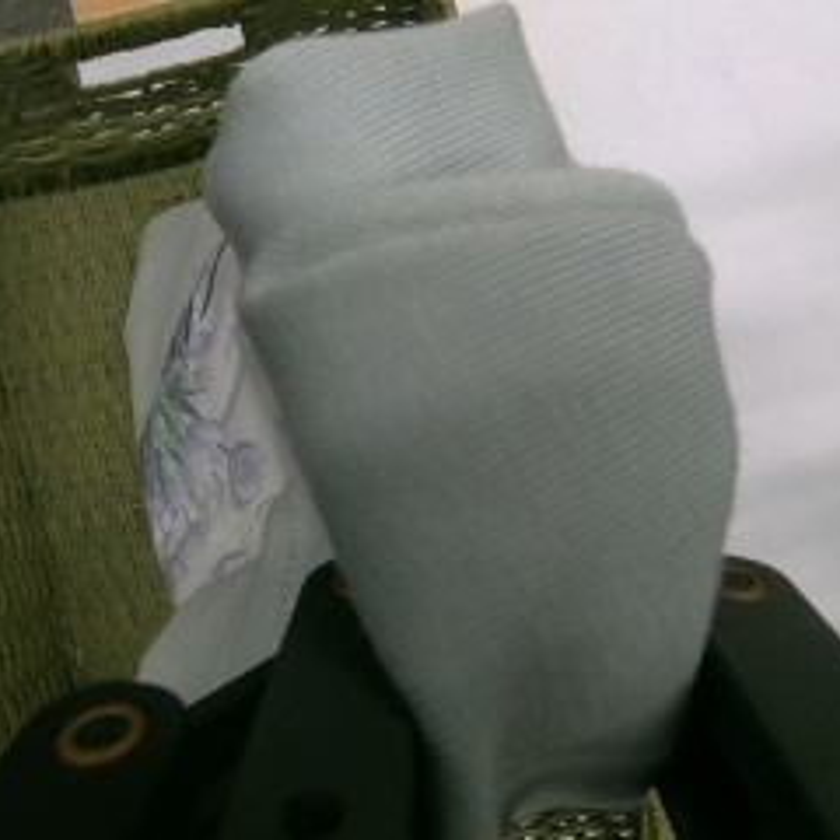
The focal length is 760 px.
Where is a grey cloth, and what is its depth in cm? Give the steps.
Pixel: (474, 302)
Endpoints: (311, 480), (711, 331)
Apparent span = √((711 − 311)² + (480 − 331)²) = 427 px
Physical span ≈ 3.7 cm
Depth = focal length × physical span ÷ apparent span = 760 × 3.7 ÷ 427 = 6.6 cm
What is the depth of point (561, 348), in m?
0.06
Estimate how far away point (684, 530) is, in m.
0.07
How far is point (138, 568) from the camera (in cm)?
39.8
